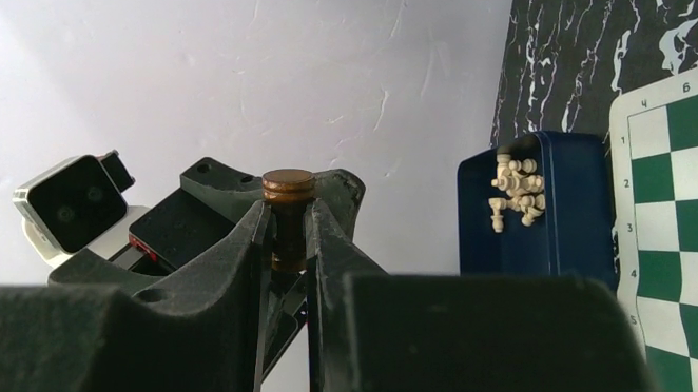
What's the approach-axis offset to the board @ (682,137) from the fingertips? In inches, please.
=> 5.5
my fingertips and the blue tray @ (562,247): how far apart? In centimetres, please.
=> 33.2
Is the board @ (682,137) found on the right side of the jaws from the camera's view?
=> Yes
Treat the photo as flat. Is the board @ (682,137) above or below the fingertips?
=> Above
